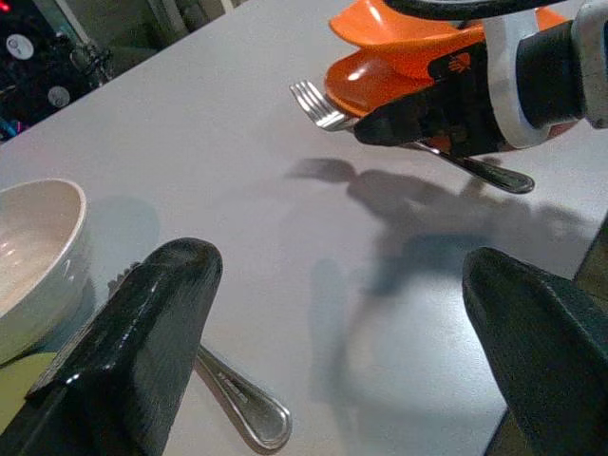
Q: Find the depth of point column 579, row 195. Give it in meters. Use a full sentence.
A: The distance from the camera to point column 579, row 195 is 0.228 m.
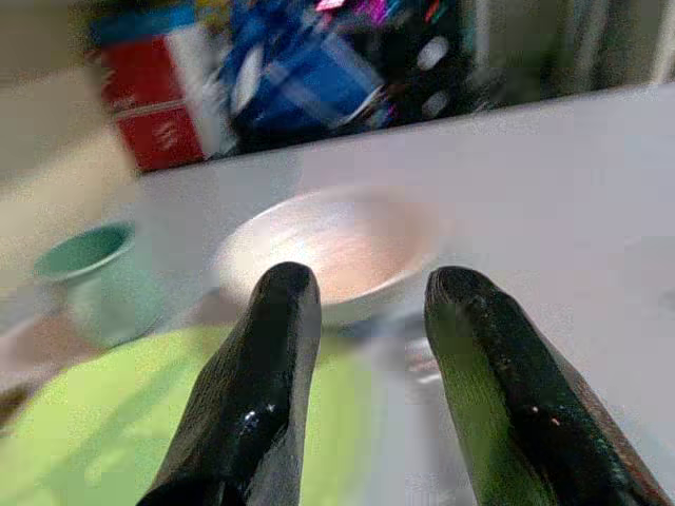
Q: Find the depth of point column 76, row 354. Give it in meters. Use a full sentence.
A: The distance from the camera to point column 76, row 354 is 0.345 m.
